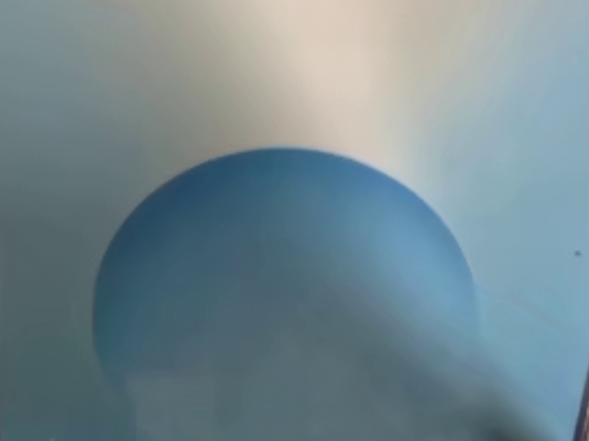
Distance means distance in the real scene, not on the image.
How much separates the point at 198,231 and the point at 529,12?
36 millimetres

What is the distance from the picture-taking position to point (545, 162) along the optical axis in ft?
0.227

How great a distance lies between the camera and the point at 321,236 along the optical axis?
7.2 cm

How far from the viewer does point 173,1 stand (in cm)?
6.4

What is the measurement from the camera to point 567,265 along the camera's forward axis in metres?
0.073

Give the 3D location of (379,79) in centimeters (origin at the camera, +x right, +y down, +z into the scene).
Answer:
(0.8, -1.3, 6.7)

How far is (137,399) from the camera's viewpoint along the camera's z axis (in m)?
0.078

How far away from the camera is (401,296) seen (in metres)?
0.074

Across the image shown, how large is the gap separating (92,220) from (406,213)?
3.1cm

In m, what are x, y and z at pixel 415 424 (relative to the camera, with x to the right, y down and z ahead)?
(0.013, 0.022, 0.079)

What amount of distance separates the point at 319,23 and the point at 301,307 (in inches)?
1.11

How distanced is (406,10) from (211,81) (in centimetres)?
1.8

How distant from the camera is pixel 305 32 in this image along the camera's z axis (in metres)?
0.065

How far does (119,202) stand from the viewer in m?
0.071

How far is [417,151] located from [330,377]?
0.026 meters

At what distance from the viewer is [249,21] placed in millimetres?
65

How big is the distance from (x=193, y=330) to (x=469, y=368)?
1.16 inches

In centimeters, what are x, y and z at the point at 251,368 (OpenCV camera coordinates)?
(-0.5, 1.6, 7.7)
